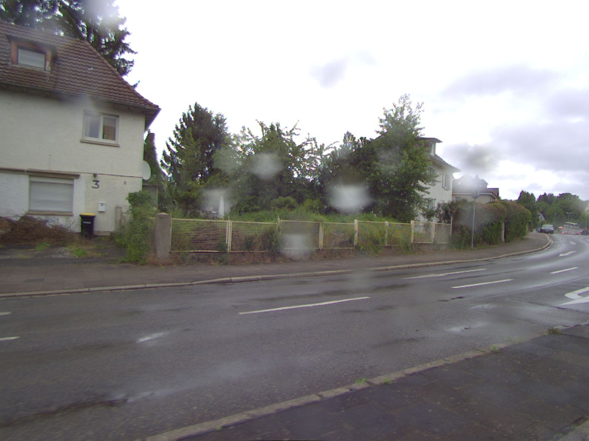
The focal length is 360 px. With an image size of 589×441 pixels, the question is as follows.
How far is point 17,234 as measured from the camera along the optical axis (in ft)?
43.9

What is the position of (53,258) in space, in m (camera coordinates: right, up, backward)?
(-6.94, -1.06, -10.30)

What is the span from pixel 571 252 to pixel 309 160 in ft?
94.3

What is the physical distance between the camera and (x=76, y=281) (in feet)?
26.7

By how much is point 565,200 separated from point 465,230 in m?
17.0

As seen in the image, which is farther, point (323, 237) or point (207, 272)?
point (323, 237)

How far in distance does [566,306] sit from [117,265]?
33.0 feet

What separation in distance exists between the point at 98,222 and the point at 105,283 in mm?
8810

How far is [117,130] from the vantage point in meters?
15.9

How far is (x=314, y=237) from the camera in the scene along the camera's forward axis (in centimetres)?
1434

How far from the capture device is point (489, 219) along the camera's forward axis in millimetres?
23400

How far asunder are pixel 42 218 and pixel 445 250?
18138 millimetres

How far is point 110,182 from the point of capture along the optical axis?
15.8 meters

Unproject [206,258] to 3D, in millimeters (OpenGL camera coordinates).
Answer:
(-2893, -1185, -11806)

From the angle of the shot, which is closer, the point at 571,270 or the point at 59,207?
the point at 571,270

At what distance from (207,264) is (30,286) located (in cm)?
459

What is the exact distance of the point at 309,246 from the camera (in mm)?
14041

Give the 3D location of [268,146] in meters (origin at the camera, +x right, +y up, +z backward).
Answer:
(-2.19, 6.08, -30.94)

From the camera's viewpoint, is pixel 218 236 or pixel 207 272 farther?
pixel 218 236

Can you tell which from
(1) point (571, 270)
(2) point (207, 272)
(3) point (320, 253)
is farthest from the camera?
(3) point (320, 253)

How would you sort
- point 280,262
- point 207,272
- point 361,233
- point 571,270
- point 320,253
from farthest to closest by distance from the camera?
point 361,233 → point 320,253 → point 280,262 → point 207,272 → point 571,270

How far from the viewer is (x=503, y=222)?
26.7 m

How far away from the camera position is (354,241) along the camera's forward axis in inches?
613
